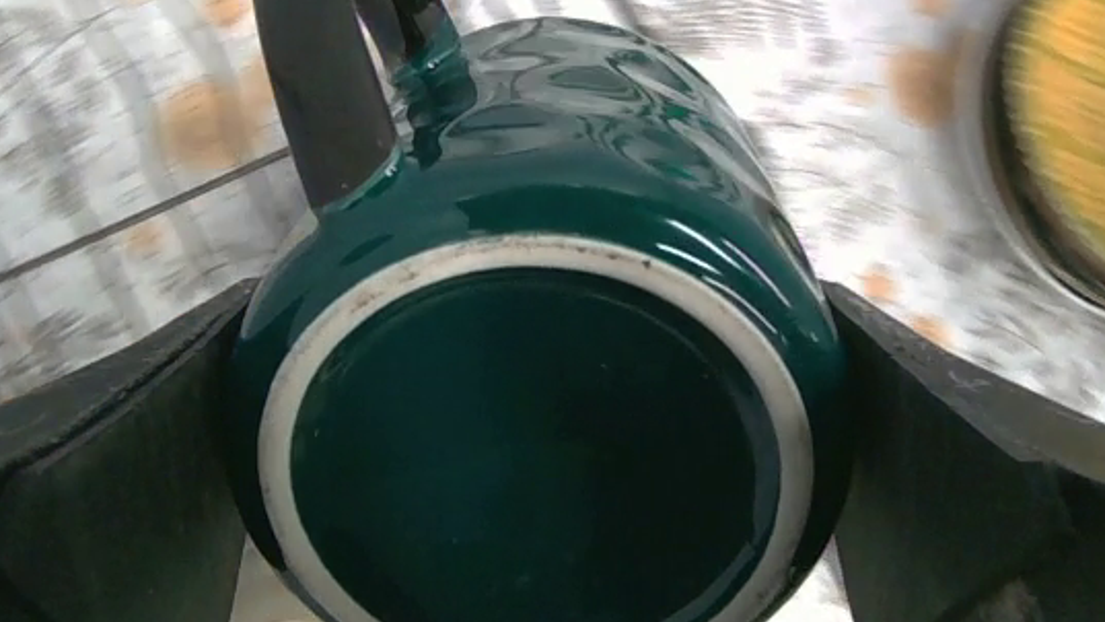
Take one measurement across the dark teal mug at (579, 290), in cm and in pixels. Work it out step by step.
Physical size ≈ 6.6 cm
Endpoints: (272, 273), (825, 305)
Size in the image = √((825 - 272)² + (305 - 273)²) = 554 px
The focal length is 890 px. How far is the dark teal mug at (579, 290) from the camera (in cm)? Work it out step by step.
Depth = focal length · physical size / size in the image = 890 · 6.6 / 554 = 10.6 cm
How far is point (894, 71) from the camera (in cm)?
48.1
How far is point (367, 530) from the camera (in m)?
0.11
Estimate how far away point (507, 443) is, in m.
0.10
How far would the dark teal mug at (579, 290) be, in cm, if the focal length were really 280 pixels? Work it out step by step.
Depth = focal length · physical size / size in the image = 280 · 6.6 / 554 = 3.3 cm
